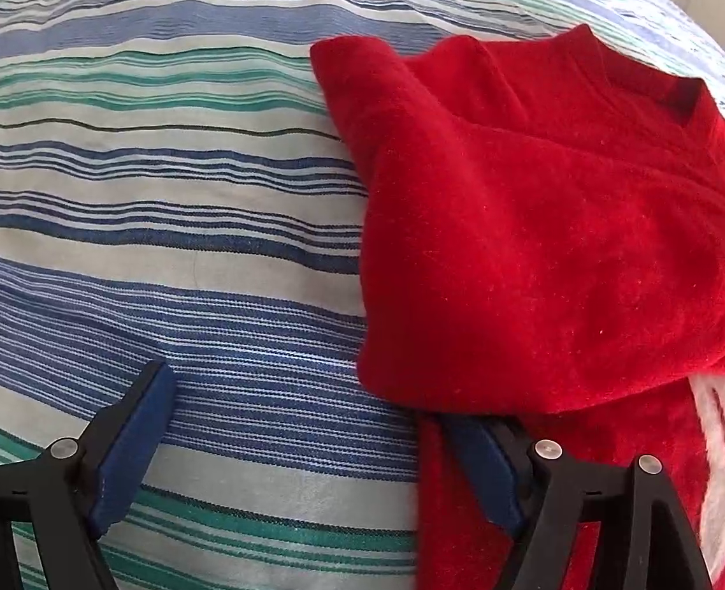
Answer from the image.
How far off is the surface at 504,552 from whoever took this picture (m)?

0.095 meters

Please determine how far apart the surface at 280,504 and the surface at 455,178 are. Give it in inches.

4.1 inches

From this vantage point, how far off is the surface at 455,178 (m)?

0.111 meters

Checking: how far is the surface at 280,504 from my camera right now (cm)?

9.7 centimeters

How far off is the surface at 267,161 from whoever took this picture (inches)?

5.7 inches

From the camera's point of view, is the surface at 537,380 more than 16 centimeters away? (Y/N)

N

